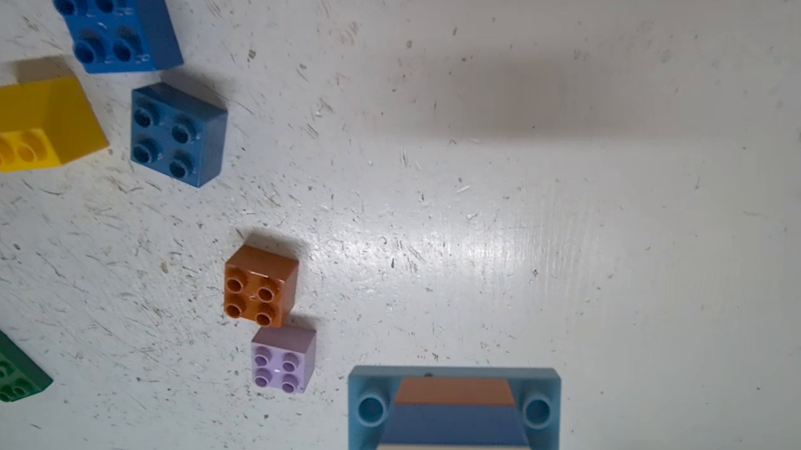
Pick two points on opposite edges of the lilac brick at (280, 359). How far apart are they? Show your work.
Real span ≈ 3.4 cm
Edges: (252, 359), (314, 359)
Apparent span = 314 - 252 = 62 px
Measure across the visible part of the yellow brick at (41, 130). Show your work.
Real span ≈ 3.5 cm
Edges: (34, 83), (47, 167)
Apparent span = √((47 - 34)² + (167 - 83)²) = 85 px
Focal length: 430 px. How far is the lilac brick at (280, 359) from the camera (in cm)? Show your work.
Depth = focal length × real span / apparent span = 430 × 3.4 / 62 = 23.6 cm
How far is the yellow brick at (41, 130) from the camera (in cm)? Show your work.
Depth = focal length × real span / apparent span = 430 × 3.5 / 85 = 17.7 cm
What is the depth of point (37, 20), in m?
0.19
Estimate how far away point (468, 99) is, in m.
0.20
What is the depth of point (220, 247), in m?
0.24
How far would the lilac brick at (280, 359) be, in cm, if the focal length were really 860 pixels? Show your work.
Depth = focal length × real span / apparent span = 860 × 3.4 / 62 = 47.2 cm
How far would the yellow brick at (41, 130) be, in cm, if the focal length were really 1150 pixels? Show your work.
Depth = focal length × real span / apparent span = 1150 × 3.5 / 85 = 47.4 cm
